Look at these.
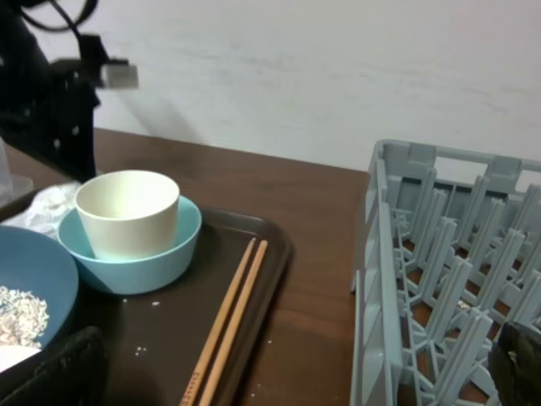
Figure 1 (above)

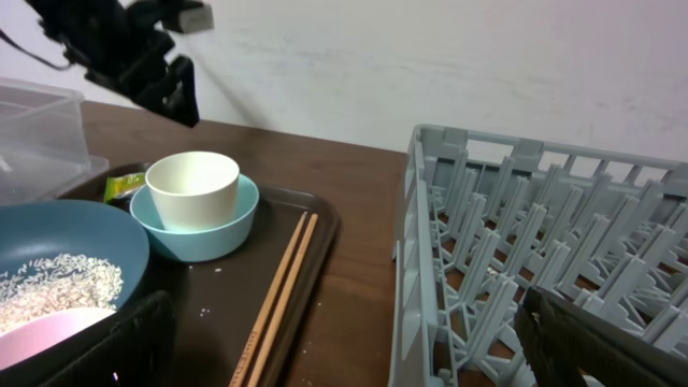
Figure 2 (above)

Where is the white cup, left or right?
Left
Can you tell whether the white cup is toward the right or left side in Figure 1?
Left
